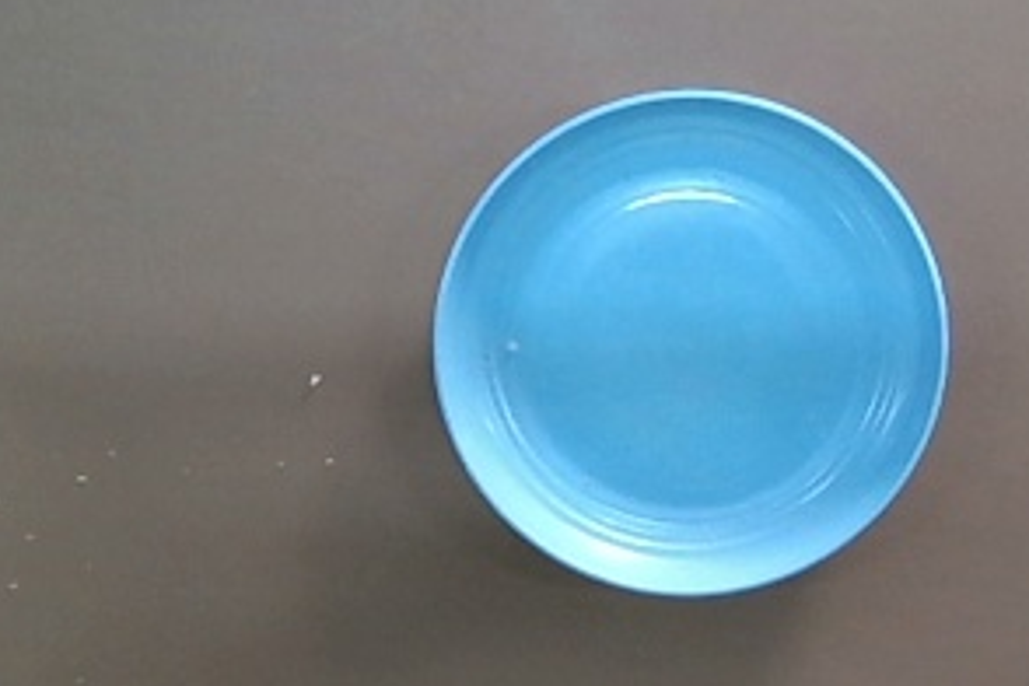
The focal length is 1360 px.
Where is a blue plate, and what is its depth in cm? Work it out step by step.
Location: (691, 302)
Edges: (435, 343), (946, 343)
Size in the image = 946 - 435 = 511 px
Real size ≈ 19.8 cm
Depth = focal length · real size / size in the image = 1360 · 19.8 / 511 = 52.7 cm
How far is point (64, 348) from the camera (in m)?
0.54
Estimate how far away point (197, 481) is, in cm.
54.8
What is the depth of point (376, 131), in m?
0.53
